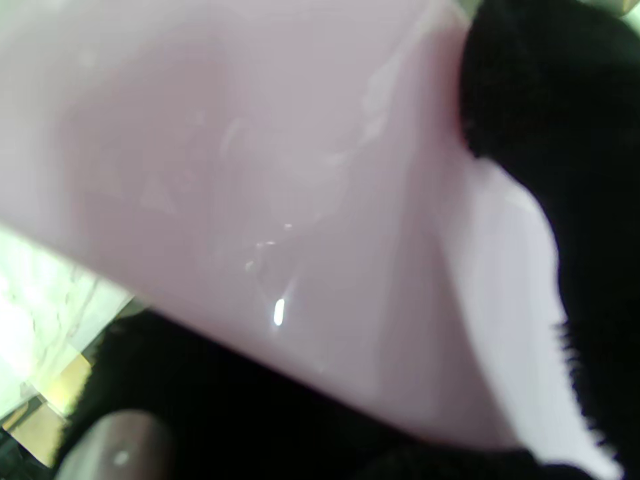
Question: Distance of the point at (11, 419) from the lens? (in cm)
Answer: Around 68.4 centimetres

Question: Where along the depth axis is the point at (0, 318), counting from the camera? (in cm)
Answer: Around 29.8 centimetres

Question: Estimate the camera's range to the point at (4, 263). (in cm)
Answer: Around 23.7 centimetres

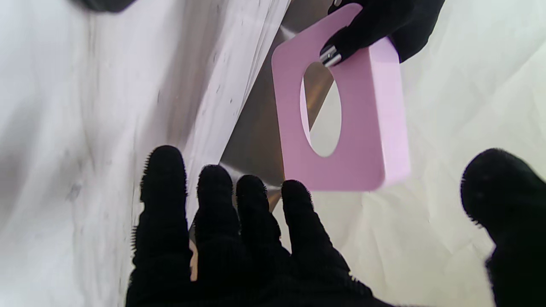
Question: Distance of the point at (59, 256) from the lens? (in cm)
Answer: Around 20.8 centimetres

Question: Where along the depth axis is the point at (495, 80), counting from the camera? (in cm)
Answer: Around 58.9 centimetres

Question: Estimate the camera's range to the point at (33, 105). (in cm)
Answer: Around 13.7 centimetres

